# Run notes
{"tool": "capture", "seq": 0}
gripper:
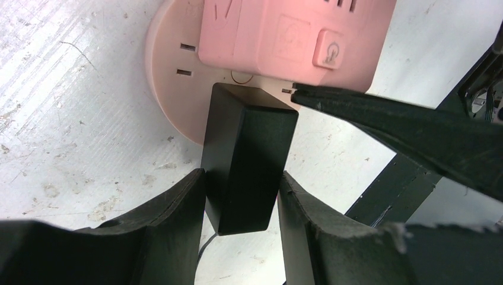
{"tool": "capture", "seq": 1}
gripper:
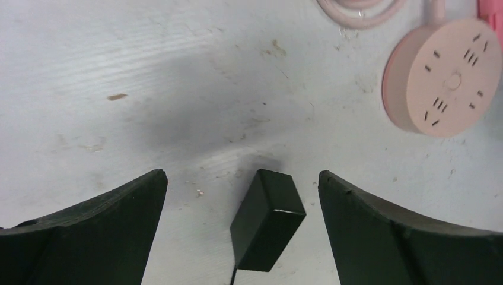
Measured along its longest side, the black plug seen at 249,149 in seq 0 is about 7.5 cm.
